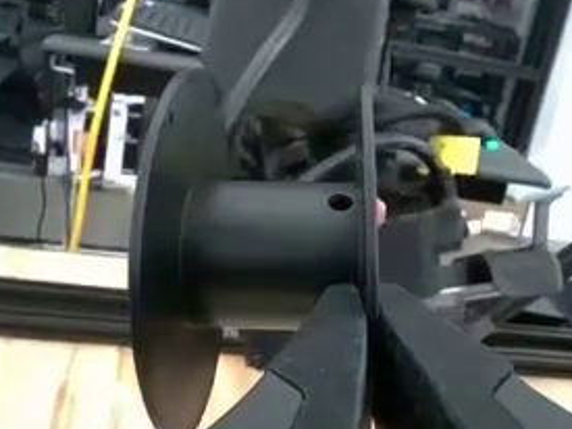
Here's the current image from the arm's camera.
| the matt black plastic spool at pixel column 263, row 269 depth estimate | 0.12 meters |
| straight-line distance the surface at column 498, row 98 to the matt black plastic spool at pixel column 263, row 269 | 3.88 meters |
| distance camera to the surface at column 186, row 223 | 0.12 meters |
| the surface at column 502, row 17 camera range | 3.65 meters |
| the surface at column 489, row 13 camera distance | 3.65 meters |
| distance camera to the surface at column 529, row 346 | 0.73 meters |
